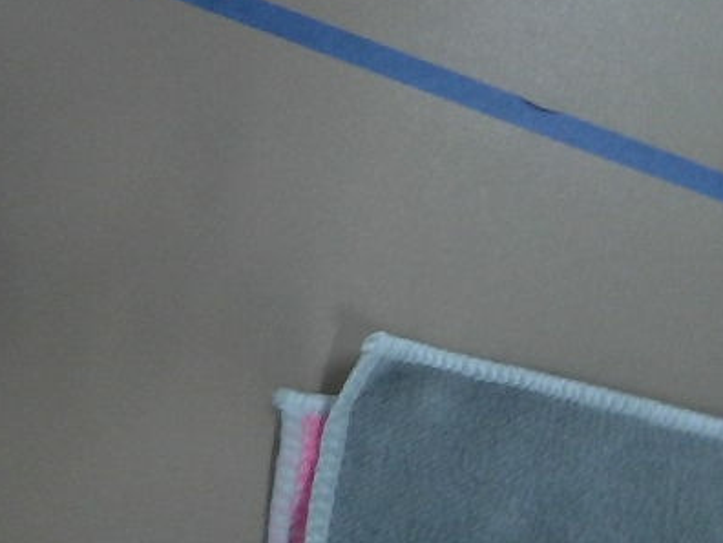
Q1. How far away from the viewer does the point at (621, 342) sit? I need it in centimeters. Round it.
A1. I'd estimate 27 cm.

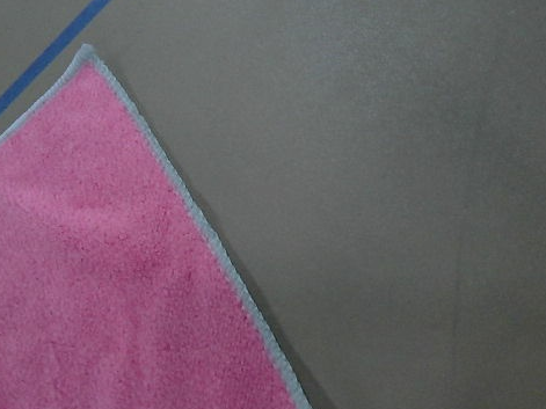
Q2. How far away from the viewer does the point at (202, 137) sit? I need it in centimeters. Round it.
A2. I'd estimate 24 cm.

